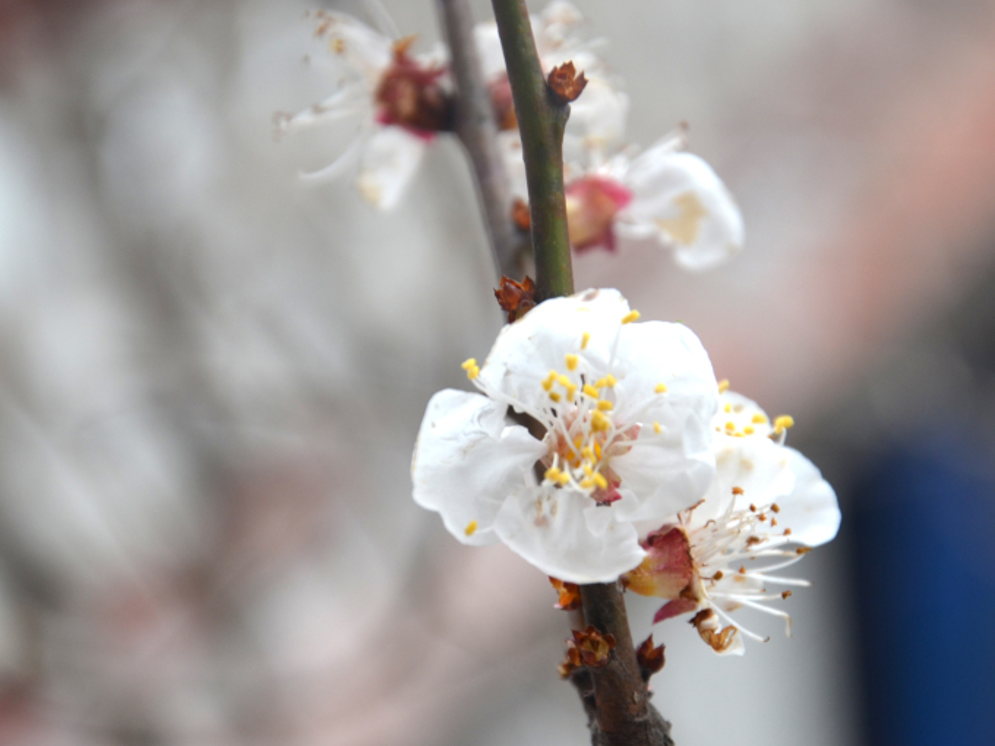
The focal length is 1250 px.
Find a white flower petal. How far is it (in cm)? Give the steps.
Location: (568, 534)
Edge pixels: (499, 512), (641, 560)
Apparent span = sqrt((641 - 499)**2 + (560 - 512)**2) = 150 px
True span ~ 1.1 cm
Distance = focal length * true span / apparent span = 1250 * 1.1 / 150 = 9.2 cm
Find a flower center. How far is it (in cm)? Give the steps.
Location: (583, 430)
Edge pixels: (584, 334), (597, 502)
Apparent span = sqrt((597 - 584)**2 + (502 - 334)**2) = 169 px
True span ~ 1.4 cm
Distance = focal length * true span / apparent span = 1250 * 1.4 / 169 = 10.4 cm
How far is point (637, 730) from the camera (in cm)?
9.6
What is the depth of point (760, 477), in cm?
11.2
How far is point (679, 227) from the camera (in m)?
0.141
